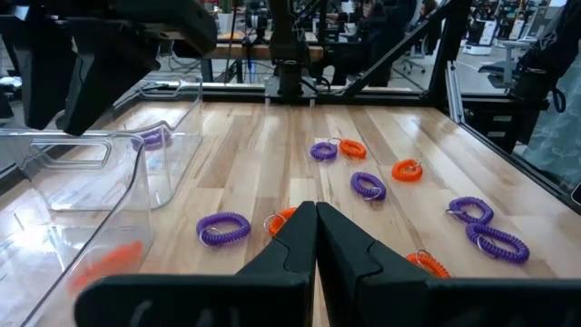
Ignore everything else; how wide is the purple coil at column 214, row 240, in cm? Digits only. 5.2
